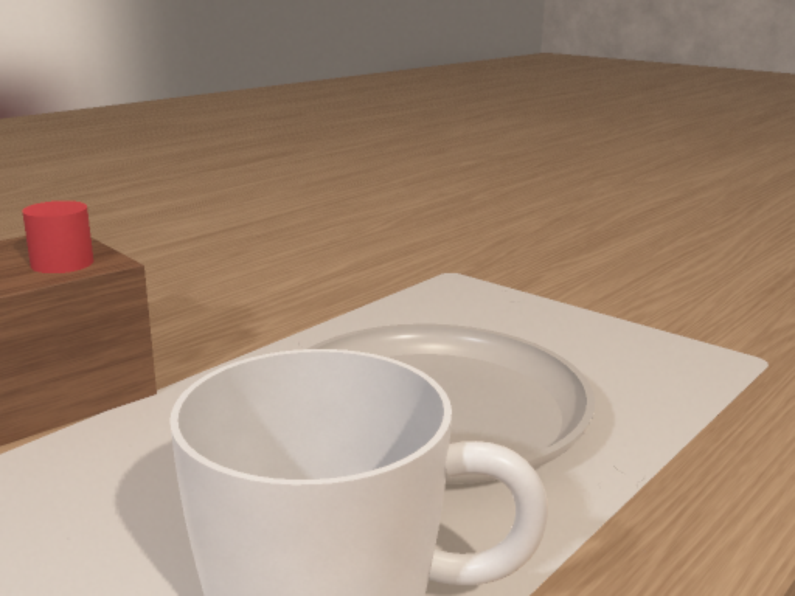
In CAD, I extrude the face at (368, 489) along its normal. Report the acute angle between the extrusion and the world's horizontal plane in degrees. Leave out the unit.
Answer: 1
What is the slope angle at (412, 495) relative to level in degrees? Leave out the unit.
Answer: 87
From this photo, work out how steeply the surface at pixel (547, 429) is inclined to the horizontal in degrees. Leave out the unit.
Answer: 0
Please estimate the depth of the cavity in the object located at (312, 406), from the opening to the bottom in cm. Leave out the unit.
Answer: 6.6
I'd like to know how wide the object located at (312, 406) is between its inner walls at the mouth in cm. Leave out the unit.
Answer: 8.1
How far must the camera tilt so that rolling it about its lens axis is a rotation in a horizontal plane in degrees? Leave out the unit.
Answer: 69
